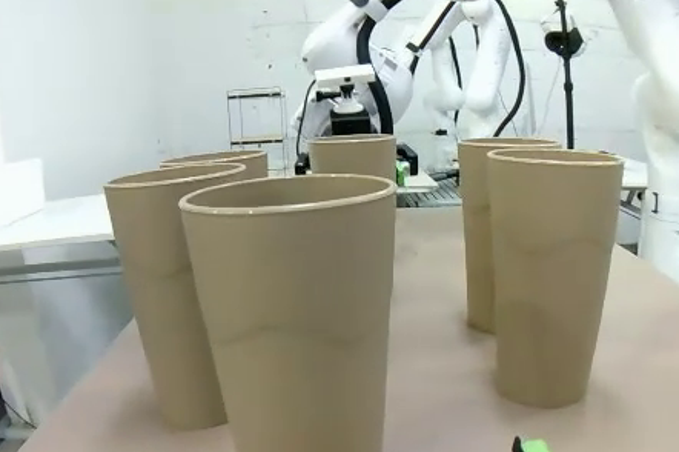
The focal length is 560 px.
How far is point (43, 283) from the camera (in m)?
1.864
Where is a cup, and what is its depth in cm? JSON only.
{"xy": [292, 254], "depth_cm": 18.6}
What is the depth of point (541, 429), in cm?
31.5
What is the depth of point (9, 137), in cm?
166.9
